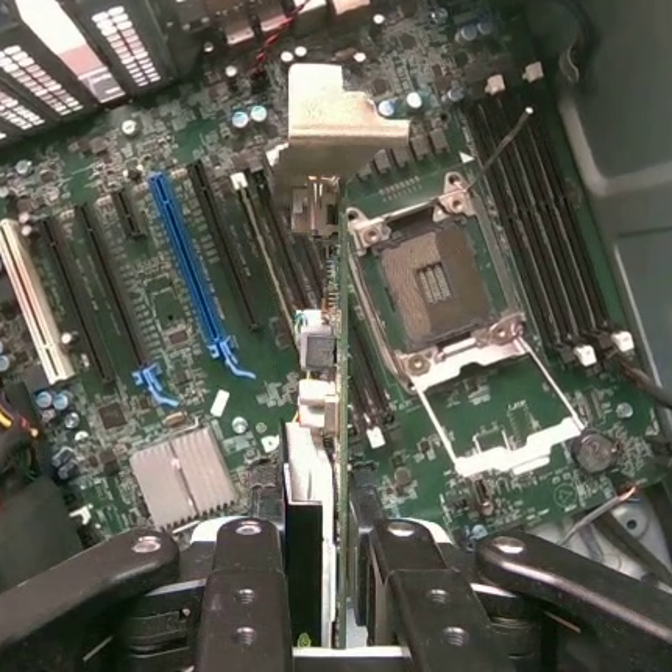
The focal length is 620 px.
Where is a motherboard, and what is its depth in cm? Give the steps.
Location: (156, 258)
Edges: (36, 409), (584, 196)
Apparent size = sqrt((584 - 36)**2 + (409 - 196)**2) = 588 px
Real size ~ 30.7 cm
Depth = focal length * real size / apparent size = 620 * 30.7 / 588 = 32.4 cm
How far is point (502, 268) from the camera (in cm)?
32.2
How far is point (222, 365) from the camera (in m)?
0.322
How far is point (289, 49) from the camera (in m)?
0.310
